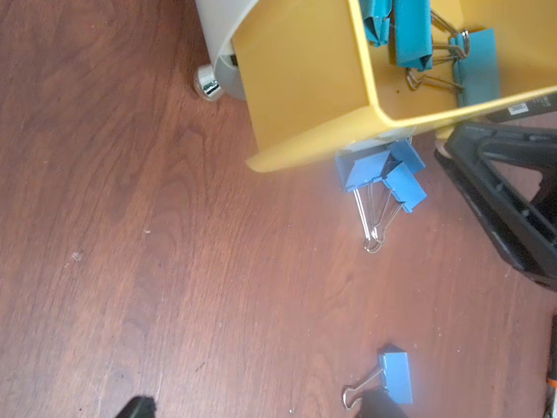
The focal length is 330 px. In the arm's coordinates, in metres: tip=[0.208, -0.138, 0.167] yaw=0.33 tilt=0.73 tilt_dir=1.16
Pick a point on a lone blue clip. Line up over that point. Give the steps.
Lone blue clip: pixel (395, 374)
Going straight down, the gripper lands at: (144, 302)
Gap right in the picture ≈ 0.246 m
Gap up in the picture ≈ -0.091 m
Picture right, in the arm's axes = (cos(yaw), sin(yaw)) = (cos(0.33), sin(0.33)) = (0.946, 0.324)
Picture up, in the arm's axes = (-sin(yaw), cos(yaw)) = (-0.324, 0.946)
Move = gap right × picture right + gap up × picture up = 0.246 × (0.946, 0.324) + (-0.091) × (-0.324, 0.946) = (0.262, -0.006) m
Goal = tip + move = (0.208, -0.138) + (0.262, -0.006) = (0.470, -0.144) m
Distance to move = √(0.262² + (-0.006)²) = 0.262 m
Lined up before moving (within 0.02 m)? 0.262 ≥ 0.02, so no
